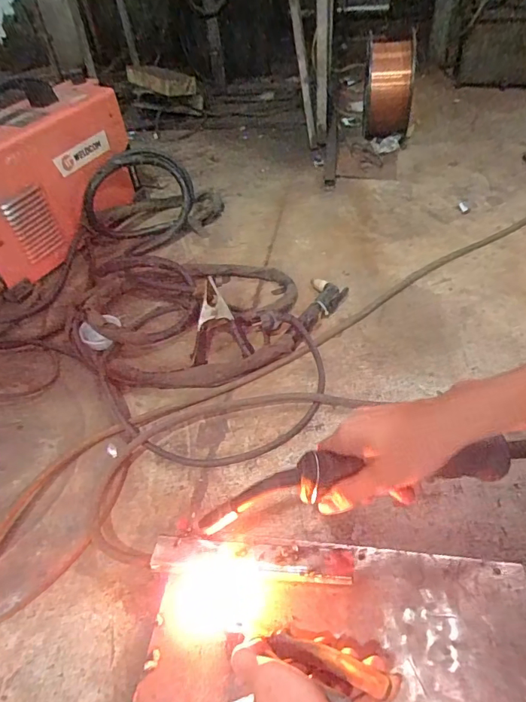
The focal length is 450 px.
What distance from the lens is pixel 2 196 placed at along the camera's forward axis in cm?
80.7

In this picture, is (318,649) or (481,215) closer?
(318,649)

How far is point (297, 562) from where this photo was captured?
1.456 feet

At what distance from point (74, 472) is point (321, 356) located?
39.0cm

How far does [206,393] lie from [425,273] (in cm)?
46.8

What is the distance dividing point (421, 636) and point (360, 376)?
0.361 m

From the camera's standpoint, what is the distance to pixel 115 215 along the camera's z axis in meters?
1.002

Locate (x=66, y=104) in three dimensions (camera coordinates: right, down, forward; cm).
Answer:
(-37.5, -46.6, 90.5)

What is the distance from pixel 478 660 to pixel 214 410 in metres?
0.421

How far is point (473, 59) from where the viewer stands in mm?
1442

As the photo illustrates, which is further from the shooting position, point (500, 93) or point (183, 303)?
point (500, 93)

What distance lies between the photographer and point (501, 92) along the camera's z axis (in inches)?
57.38

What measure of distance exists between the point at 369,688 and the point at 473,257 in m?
0.768

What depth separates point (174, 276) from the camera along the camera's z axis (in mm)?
841

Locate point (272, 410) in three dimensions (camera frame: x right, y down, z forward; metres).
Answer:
(0.013, 0.089, 0.651)

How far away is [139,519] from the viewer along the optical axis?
55.0 cm

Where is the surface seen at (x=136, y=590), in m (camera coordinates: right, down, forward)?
(-0.138, 0.264, 0.482)

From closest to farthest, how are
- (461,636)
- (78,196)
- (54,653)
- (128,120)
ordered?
(461,636), (54,653), (78,196), (128,120)

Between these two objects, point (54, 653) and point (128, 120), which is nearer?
point (54, 653)

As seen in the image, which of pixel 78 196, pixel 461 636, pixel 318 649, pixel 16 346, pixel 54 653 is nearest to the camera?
pixel 318 649

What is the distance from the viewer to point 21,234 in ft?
2.798

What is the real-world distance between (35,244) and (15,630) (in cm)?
66.6

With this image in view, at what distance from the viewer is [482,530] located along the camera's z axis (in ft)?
1.639
